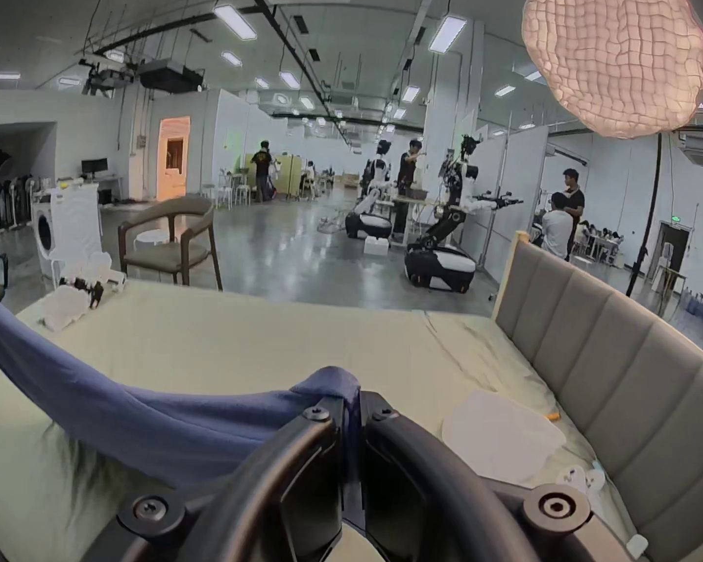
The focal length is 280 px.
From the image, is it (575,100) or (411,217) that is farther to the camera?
(411,217)

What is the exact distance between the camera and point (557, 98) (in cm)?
80.4

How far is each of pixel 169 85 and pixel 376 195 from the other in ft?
19.900

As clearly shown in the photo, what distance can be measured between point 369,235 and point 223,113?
5288 millimetres

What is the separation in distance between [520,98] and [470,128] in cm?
476.8

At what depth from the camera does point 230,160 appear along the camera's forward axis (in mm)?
6538

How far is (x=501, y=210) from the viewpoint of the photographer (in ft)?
9.470

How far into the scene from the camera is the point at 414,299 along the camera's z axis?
2399 millimetres

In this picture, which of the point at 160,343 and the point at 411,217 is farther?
the point at 411,217

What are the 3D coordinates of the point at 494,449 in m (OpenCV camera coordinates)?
(0.276, 0.332, 0.434)

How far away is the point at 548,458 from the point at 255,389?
28.17 inches

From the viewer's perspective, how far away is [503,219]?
111.86 inches

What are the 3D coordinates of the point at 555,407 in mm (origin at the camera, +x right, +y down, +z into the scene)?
(565, 358, 589)

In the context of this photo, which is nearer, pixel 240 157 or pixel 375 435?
pixel 375 435

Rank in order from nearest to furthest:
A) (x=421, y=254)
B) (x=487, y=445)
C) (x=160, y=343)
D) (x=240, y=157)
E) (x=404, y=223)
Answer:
(x=487, y=445)
(x=160, y=343)
(x=421, y=254)
(x=404, y=223)
(x=240, y=157)

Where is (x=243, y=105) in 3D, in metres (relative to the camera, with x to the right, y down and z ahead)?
(-3.026, -4.834, 6.332)

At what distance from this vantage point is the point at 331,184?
7.110 meters

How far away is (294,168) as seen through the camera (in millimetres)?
6871

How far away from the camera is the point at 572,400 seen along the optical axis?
55.3cm

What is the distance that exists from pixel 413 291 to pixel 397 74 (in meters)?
6.410

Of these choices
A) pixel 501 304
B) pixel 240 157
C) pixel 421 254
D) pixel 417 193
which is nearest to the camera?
pixel 501 304

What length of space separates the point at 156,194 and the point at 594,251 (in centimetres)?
1270.8

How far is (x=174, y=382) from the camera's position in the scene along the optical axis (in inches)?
22.52
